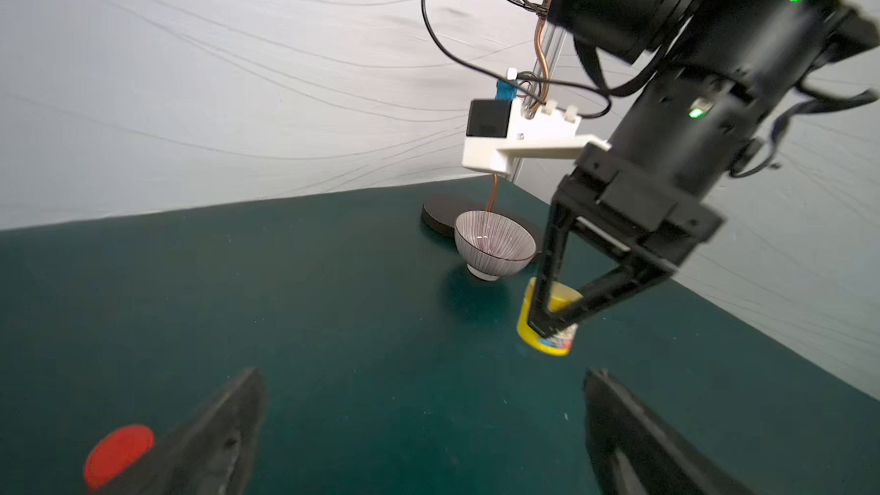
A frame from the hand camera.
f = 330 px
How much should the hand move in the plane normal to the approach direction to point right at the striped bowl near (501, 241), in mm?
right: 107 / down: 170
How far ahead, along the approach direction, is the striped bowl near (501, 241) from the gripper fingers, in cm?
33.7
